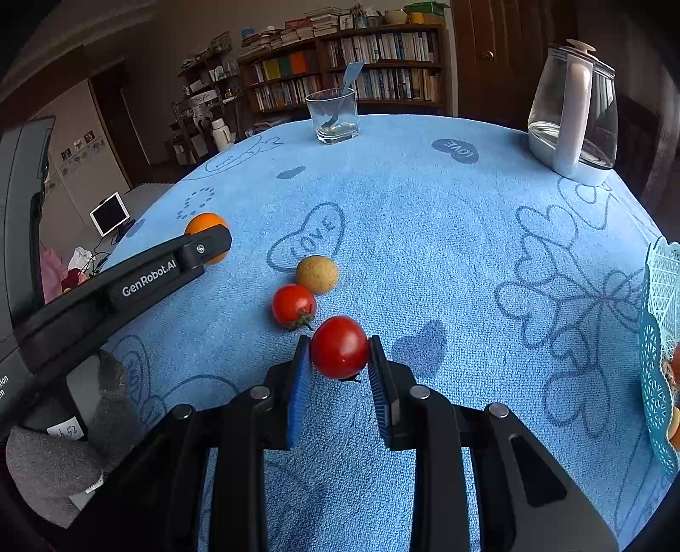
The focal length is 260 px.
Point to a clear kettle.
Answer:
(573, 115)

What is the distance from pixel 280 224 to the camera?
0.756 ft

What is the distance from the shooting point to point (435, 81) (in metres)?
1.145

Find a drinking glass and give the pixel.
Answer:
(332, 116)

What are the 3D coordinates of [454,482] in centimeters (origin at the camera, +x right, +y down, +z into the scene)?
(2.6, 4.5, 4.0)

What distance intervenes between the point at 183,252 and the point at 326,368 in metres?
0.078

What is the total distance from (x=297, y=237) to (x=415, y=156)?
0.593 feet

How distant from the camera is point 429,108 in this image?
51.58 inches

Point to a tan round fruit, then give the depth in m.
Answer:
[318, 274], 0.165 m

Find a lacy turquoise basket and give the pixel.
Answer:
(657, 373)

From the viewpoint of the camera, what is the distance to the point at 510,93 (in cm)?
103.9

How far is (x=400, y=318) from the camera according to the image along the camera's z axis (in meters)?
0.153

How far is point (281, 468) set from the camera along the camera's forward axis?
4.16 inches

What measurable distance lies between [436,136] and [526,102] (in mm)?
1534

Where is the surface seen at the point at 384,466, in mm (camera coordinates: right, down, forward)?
(23, 91, 100)

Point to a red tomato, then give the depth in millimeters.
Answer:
(339, 347), 109 millimeters

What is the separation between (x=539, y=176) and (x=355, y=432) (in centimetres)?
33.0

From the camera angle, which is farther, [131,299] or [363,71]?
[363,71]

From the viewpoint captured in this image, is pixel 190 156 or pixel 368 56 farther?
pixel 190 156

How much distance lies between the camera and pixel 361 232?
207 mm

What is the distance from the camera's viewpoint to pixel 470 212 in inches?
7.93

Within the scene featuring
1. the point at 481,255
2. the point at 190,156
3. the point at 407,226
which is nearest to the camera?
the point at 481,255
